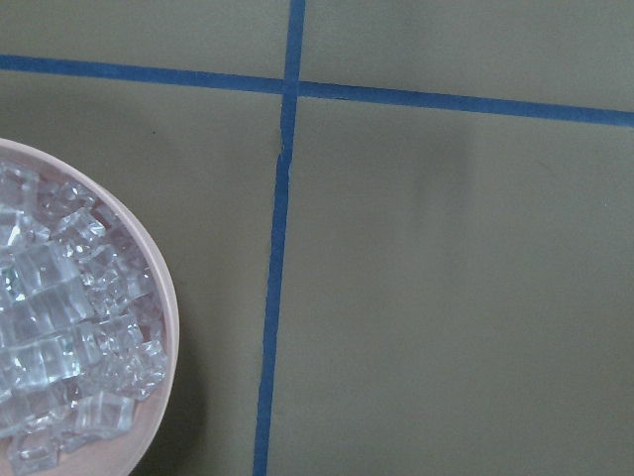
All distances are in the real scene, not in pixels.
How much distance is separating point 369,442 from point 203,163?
0.753 ft

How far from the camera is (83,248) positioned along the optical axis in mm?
259

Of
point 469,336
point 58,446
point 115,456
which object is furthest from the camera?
point 469,336

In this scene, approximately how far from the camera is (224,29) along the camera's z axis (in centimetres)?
30.6

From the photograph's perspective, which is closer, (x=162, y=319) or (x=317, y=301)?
(x=162, y=319)

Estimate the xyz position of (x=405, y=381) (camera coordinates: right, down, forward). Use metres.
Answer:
(0.062, 0.103, 0.327)

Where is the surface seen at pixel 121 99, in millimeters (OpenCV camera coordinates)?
(-132, -92, 308)

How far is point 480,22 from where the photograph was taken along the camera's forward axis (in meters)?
0.310

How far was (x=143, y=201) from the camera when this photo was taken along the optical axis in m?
0.313

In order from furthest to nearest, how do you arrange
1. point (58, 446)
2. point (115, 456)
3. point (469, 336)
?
point (469, 336) > point (58, 446) > point (115, 456)

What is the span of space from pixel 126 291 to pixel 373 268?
0.526 feet

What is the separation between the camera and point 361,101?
1.024ft

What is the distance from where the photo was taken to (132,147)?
0.310 m

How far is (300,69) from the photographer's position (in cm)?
31.0

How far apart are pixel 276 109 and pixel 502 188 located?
165mm

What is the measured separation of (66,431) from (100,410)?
0.086 ft

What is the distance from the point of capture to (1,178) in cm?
25.1

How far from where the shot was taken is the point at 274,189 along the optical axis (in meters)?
0.315

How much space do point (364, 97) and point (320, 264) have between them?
11.8 centimetres

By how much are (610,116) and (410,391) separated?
23.8cm

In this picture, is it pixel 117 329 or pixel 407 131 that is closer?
pixel 117 329

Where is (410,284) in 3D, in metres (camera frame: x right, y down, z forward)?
(0.065, 0.033, 0.322)
